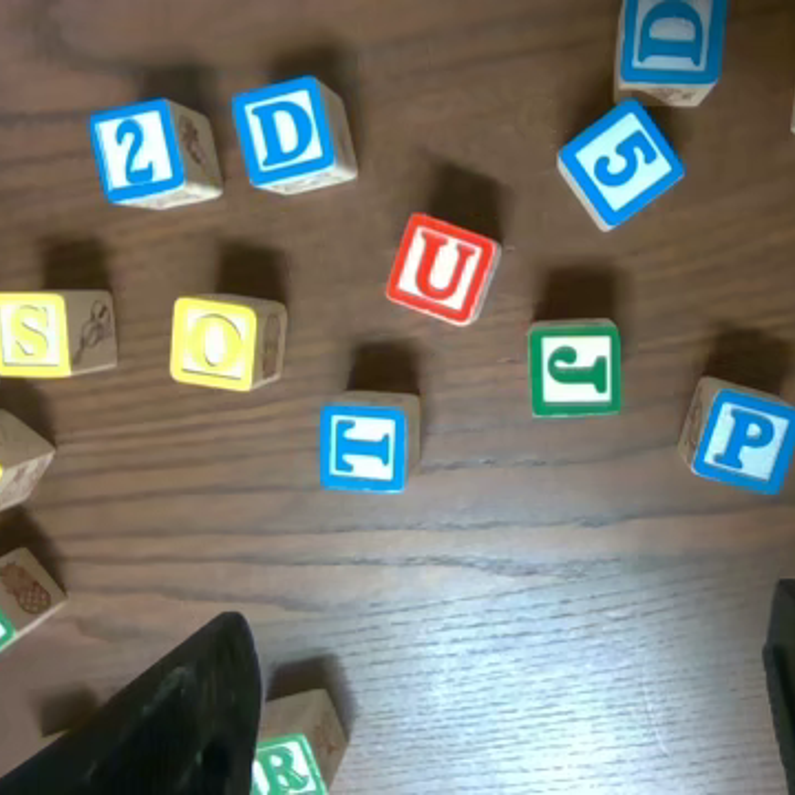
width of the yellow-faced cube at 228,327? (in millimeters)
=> 38 millimeters or so.
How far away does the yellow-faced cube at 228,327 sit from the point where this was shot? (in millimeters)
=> The yellow-faced cube at 228,327 sits about 248 millimeters away.
